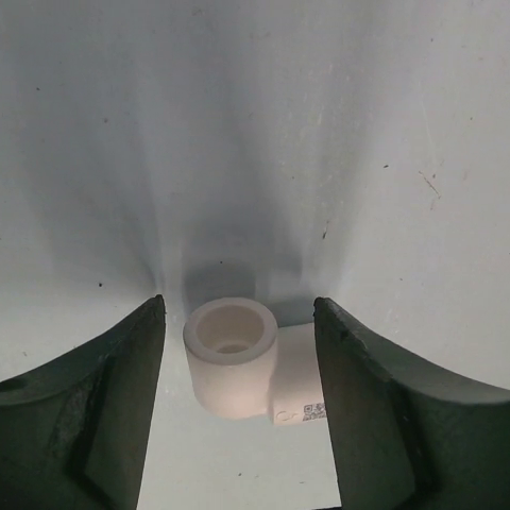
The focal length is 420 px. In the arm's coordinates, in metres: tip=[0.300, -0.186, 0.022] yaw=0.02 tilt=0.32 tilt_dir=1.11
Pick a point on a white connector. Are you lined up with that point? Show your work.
White connector: at (232, 356)
Where the gripper would land: (237, 304)
Error right in the image ≈ -0.004 m
Error up in the image ≈ -0.008 m
Image right, in the arm's axes = (cos(yaw), sin(yaw)) = (cos(0.02), sin(0.02)) = (1.000, 0.020)
Image up, in the arm's axes = (-sin(yaw), cos(yaw)) = (-0.020, 1.000)
Move = error right × image right + error up × image up = -0.004 × (1.000, 0.020) + (-0.008) × (-0.020, 1.000) = (-0.004, -0.008) m
Target = tip + move = (0.300, -0.186) + (-0.004, -0.008) = (0.296, -0.194) m
Length of the move = √((-0.004)² + (-0.008)²) = 0.009 m
Lined up (within 0.02 m)? 0.009 < 0.02, so yes
